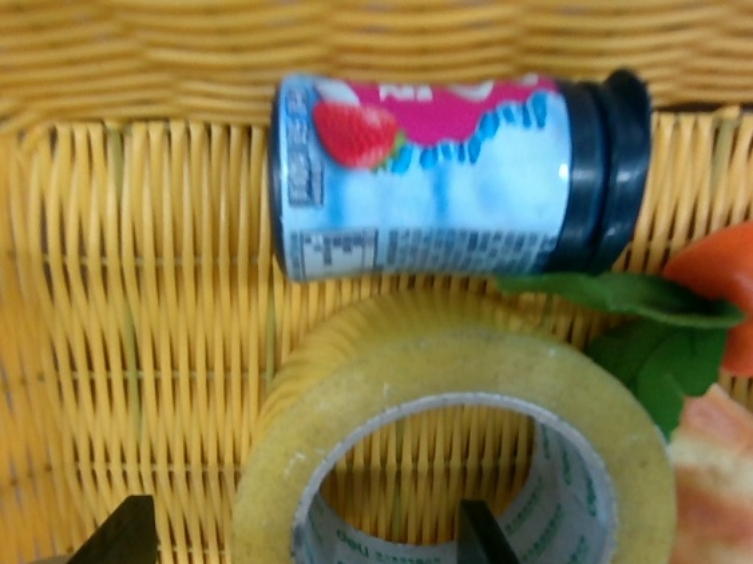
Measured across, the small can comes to 0.042 m.
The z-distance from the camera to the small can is 0.109 m.
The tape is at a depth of 0.178 m.
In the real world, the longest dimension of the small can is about 0.081 m.
